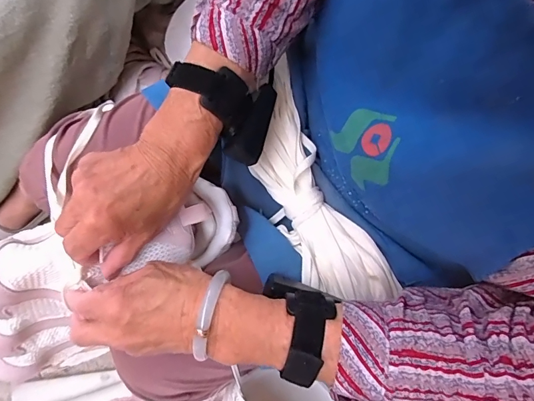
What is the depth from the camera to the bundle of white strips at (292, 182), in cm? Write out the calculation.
Edges: (275, 65), (393, 297)
Physical span across the view ≈ 25.9 cm
Apparent span = sqrt((393 - 275)^2 + (297 - 65)^2) = 260 px
Focal length ≈ 390 px
Distance from the camera = focal length * physical span / apparent span = 390 * 25.9 / 260 = 38.9 cm
